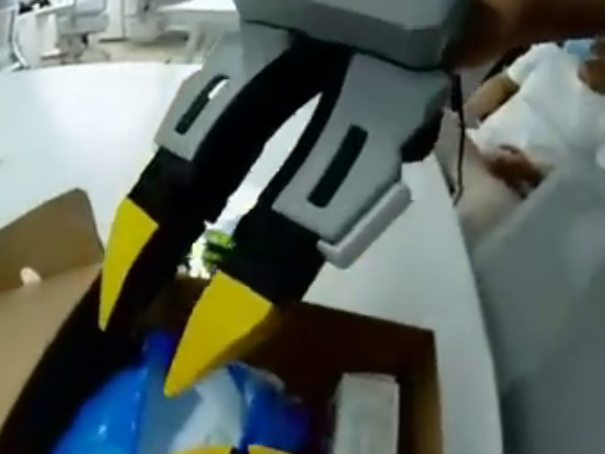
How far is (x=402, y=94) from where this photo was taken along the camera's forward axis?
10.6 centimetres

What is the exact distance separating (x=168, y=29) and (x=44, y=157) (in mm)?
4240

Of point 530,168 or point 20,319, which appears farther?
point 530,168

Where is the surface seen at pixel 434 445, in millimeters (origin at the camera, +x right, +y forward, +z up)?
(54, 121, -80)

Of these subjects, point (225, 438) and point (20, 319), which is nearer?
point (225, 438)

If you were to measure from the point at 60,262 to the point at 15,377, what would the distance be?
7.6 centimetres

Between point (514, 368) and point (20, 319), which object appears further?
point (514, 368)

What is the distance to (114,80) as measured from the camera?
25.95 inches

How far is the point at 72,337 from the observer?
5.33 inches

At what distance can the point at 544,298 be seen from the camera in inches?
10.43

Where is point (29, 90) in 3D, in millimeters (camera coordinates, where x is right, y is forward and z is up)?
(-555, 614, 310)

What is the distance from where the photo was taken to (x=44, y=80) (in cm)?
66.8

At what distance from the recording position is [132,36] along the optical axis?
3856 mm

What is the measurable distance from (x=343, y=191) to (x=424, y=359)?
0.094 meters

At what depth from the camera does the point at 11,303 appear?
172mm

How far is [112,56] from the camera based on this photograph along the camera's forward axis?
3.488 m

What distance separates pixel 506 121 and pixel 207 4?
1968 mm
